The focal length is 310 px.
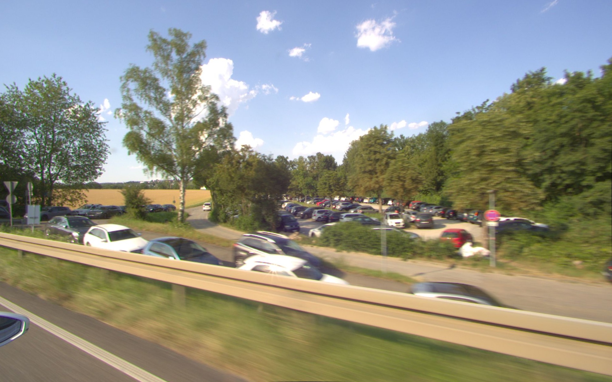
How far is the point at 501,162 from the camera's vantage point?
765 inches

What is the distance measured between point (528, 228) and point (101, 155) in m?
46.3

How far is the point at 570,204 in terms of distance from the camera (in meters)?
27.0

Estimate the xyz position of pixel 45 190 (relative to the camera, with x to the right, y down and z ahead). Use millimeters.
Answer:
(-28987, -634, 34762)

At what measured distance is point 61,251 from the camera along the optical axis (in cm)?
606

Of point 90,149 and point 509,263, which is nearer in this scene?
point 509,263

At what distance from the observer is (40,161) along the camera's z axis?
108ft

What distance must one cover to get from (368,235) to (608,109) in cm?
2376

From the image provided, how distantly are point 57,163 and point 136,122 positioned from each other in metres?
17.7

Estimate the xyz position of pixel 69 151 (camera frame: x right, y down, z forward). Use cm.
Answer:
(-2629, -481, 3470)

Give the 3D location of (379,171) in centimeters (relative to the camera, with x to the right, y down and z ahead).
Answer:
(997, -332, 4282)

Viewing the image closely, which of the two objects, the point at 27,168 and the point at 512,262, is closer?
the point at 512,262

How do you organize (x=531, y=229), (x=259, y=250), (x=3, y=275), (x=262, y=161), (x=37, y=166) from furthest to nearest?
(x=37, y=166)
(x=262, y=161)
(x=531, y=229)
(x=259, y=250)
(x=3, y=275)

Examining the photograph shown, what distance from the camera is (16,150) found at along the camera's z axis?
1243 inches

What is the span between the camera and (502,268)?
55.2ft

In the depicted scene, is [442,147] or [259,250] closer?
[259,250]

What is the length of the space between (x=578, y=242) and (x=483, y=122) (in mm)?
8614

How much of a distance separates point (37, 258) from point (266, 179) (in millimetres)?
25570

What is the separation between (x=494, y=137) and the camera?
1781cm

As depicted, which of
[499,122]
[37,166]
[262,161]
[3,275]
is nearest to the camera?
[3,275]

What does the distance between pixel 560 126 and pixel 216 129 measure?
30.2 m

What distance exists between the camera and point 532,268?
17272 mm

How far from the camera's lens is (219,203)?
42844mm
